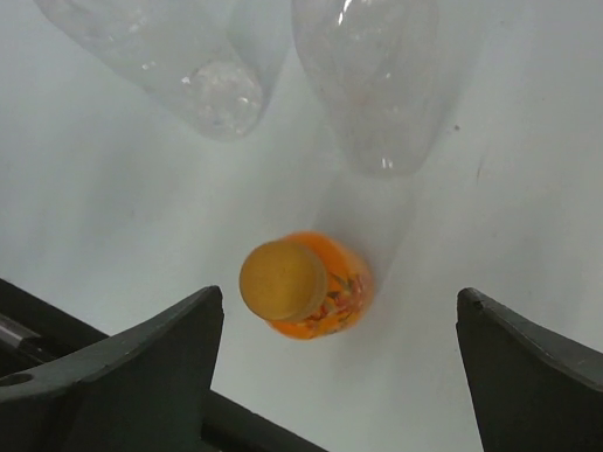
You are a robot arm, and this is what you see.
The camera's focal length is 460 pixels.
If the photo were cut vertically halfway between the bottle @ (130, 14) and the cap @ (283, 283), would the bottle @ (130, 14) be on the right or left piece?

left

If someone named the wrong side of the cap @ (283, 283) for the bottle @ (130, 14) from the camera's view, which side would a correction say: right or left?

left

Using the usual image convention with the origin at the top-left corner, which has a smaller row index: the bottle @ (130, 14) or the cap @ (283, 283)?

the bottle

